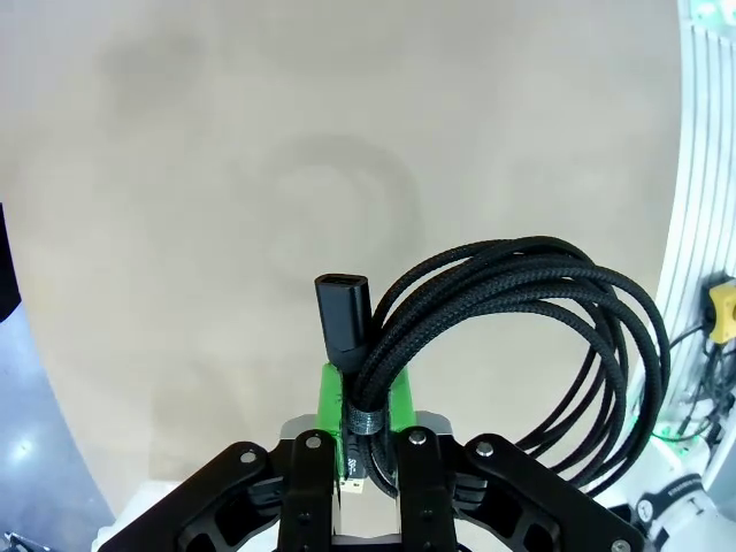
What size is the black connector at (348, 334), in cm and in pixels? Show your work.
Physical span ≈ 3.3 cm
Edges: (339, 274), (354, 372)
Apparent span = √((354 − 339)² + (372 − 274)²) = 99 px
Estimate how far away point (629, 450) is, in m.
0.138
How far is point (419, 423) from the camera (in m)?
0.118
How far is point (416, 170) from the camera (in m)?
0.279
